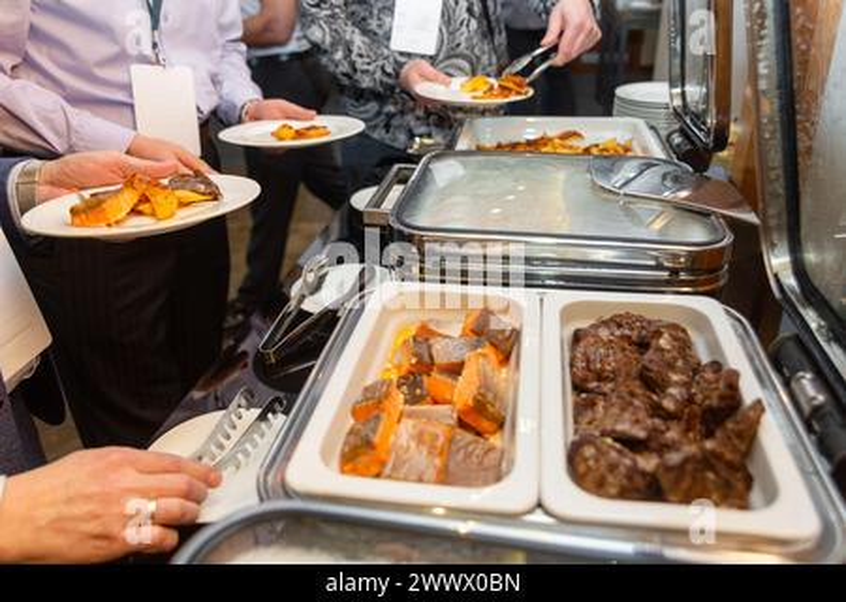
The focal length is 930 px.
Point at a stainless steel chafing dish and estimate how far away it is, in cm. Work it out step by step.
Pixel: (549, 226)
Endpoints: (373, 200), (730, 253)
Apparent size = sqrt((730 - 373)^2 + (253 - 200)^2) = 361 px
Physical size ≈ 53.2 cm
Depth = focal length * physical size / apparent size = 930 * 53.2 / 361 = 137.1 cm
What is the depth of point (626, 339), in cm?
118.6
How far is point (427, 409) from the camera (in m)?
1.108
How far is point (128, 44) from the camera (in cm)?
187.7
